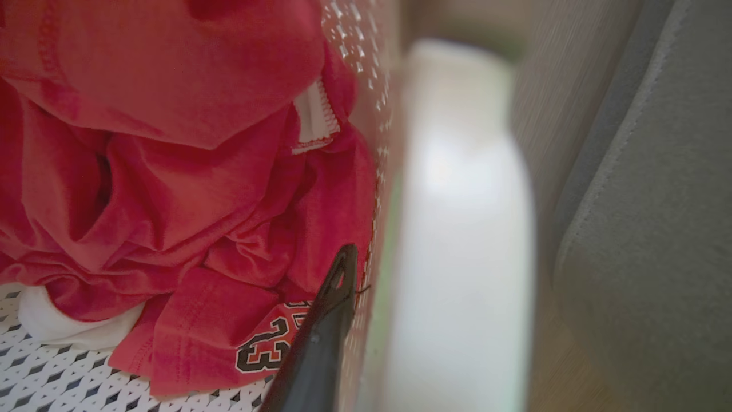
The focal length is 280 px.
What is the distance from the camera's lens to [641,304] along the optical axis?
6.11 inches

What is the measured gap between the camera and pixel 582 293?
19.8 centimetres

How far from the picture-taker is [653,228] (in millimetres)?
161

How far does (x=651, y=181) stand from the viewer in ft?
0.558

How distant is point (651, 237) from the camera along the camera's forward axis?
160 millimetres

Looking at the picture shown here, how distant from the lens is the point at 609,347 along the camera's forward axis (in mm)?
168

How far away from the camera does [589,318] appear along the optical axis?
0.615ft
